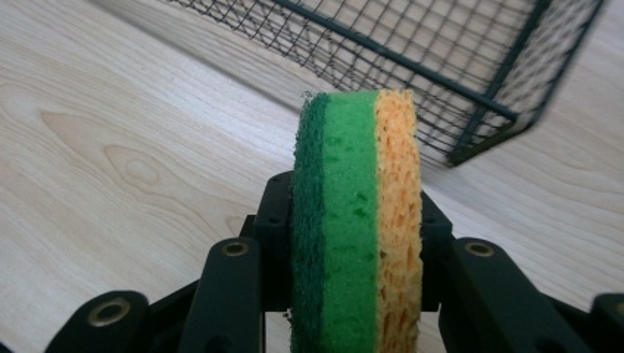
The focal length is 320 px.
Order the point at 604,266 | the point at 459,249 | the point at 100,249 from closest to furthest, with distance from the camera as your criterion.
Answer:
the point at 459,249 < the point at 604,266 < the point at 100,249

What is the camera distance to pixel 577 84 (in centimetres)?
18.8

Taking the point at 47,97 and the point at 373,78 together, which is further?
the point at 47,97

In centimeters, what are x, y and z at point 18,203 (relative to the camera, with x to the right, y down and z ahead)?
(-19.5, 1.8, 21.1)

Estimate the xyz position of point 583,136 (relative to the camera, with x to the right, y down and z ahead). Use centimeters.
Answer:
(15.7, -2.3, 18.3)

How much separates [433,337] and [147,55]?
25.3 cm

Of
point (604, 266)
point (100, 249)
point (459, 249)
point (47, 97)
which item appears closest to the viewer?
point (459, 249)

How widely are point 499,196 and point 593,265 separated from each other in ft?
0.194

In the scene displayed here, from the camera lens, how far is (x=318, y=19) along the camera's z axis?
0.395 feet

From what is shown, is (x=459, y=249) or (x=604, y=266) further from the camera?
(x=604, y=266)

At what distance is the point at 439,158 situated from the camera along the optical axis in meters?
0.190

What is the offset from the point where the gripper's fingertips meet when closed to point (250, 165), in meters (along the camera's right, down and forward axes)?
(-0.046, -0.013, 0.087)

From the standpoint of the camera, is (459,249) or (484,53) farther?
(484,53)

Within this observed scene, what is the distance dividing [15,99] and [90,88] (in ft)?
0.183

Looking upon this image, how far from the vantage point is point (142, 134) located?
21.0 cm

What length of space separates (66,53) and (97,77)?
33 mm

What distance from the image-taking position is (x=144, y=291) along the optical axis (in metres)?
0.193

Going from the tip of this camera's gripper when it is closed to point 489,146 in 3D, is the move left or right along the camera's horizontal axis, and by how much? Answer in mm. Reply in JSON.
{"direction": "right", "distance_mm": 68}

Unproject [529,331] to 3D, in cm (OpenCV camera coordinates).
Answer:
(3.4, 2.4, 4.9)

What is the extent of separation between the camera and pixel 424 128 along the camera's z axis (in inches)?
7.60

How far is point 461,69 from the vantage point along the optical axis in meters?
0.196

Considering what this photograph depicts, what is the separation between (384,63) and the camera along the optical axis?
202mm

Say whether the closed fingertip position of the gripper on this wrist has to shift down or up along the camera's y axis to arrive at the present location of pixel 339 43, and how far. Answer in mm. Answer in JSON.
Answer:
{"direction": "up", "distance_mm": 92}

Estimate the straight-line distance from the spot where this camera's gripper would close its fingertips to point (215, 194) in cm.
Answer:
11.0

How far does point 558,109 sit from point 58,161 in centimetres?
31.8

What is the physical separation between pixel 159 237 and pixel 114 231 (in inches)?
1.23

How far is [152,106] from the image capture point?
0.213 meters
